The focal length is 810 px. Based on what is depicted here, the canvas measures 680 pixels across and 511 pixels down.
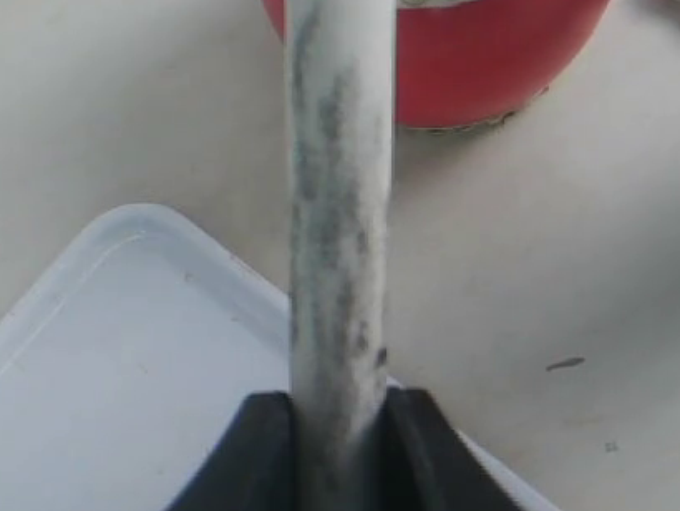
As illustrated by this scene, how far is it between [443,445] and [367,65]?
4.6 cm

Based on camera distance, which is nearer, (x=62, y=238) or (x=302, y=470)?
(x=302, y=470)

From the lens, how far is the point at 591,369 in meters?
0.303

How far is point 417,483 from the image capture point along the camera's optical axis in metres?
0.090

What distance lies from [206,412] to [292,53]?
244 mm

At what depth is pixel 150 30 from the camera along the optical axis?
1.283ft

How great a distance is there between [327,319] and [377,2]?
38mm

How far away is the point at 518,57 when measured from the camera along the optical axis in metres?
0.281

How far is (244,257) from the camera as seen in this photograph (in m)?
0.341

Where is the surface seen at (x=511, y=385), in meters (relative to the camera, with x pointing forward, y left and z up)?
(0.306, -0.064, -0.048)

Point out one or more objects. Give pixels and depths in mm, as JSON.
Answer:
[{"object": "scuffed drumstick", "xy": [337, 204], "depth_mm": 97}, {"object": "drum", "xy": [498, 38], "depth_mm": 272}, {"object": "white tray", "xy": [53, 453], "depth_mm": 324}]

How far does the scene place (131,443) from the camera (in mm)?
320

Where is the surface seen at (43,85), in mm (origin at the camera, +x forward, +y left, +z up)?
(390, 142, 82)

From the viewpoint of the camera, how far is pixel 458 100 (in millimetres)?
298

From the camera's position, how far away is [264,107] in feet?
1.198

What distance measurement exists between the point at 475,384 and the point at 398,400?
0.204m

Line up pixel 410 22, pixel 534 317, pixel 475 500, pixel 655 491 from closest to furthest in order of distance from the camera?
pixel 475 500 → pixel 410 22 → pixel 655 491 → pixel 534 317

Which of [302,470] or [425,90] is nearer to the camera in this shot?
[302,470]
